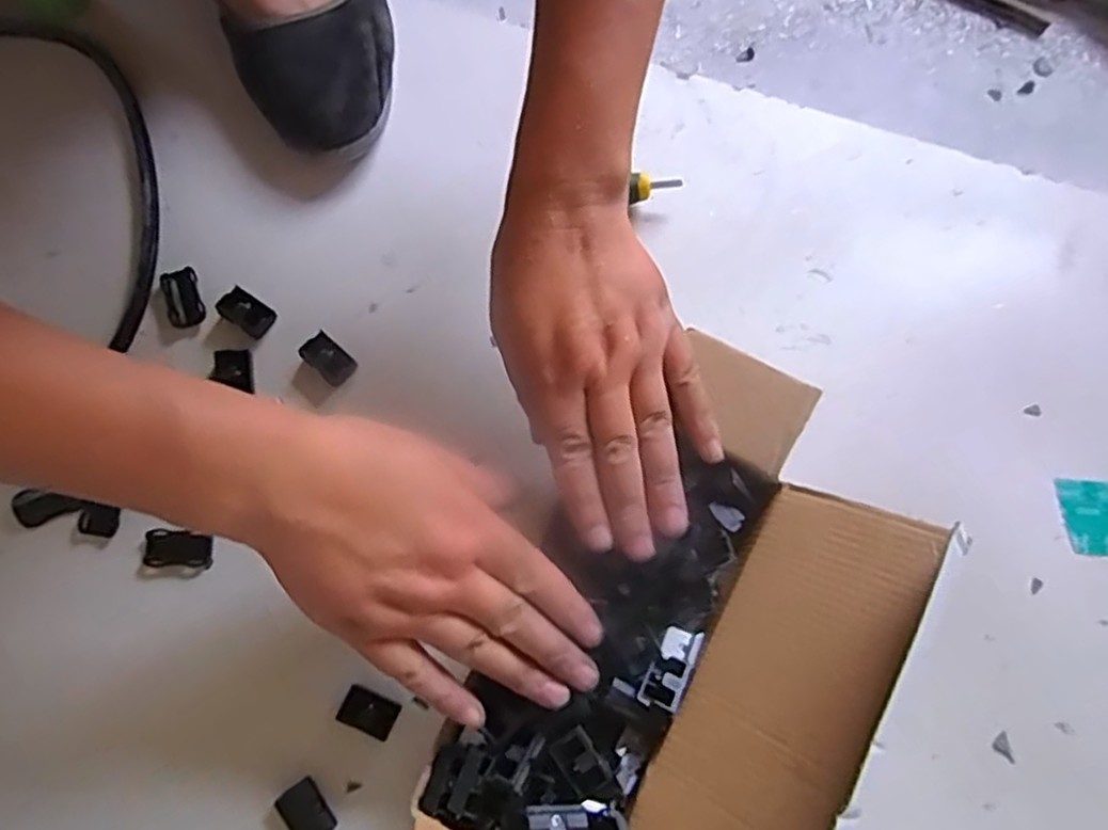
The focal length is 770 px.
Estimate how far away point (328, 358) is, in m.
0.421
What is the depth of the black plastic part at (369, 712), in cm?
39.0
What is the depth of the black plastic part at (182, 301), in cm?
43.1
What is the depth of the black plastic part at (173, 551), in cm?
40.6
